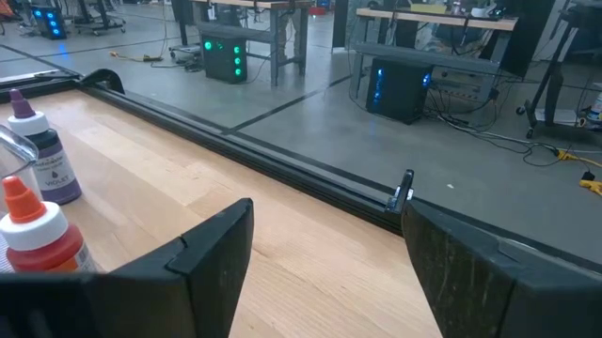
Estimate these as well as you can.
Q1. In the photo, does the purple bottle located at (53, 172) appear to the left of the hand?
A1. Yes.

Q2. teleop check: sideways distance from claw to the red bottle located at (44, 239) in cm? Roughly is fine. Write numbers in words.
A2. Sixteen centimetres left.

Q3. Is the red bottle located at (44, 239) beyond where the jaws end up after a 8 centimetres advance along their pointing direction?
A3. No.

Q4. Gripper-frame vertical error to the red bottle located at (44, 239) in cm? Roughly is fine. Write numbers in words.
A4. Four centimetres down.

Q5. How far must the end effector move forward until its tips are level with the purple bottle located at (53, 172) in cm? Roughly is fine. Write numbers in words.
A5. Nineteen centimetres.

